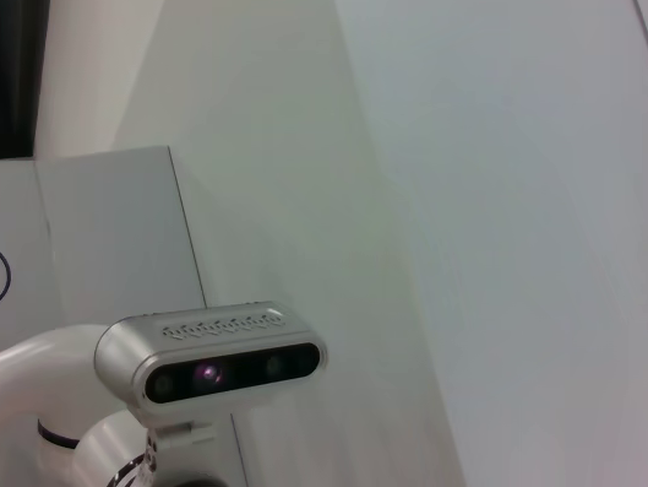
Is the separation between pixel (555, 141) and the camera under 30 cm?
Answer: No
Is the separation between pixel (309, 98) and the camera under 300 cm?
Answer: Yes
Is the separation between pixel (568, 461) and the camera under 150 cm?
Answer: Yes
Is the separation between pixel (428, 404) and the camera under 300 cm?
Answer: Yes
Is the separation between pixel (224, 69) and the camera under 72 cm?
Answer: No
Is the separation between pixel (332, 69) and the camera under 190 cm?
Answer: Yes
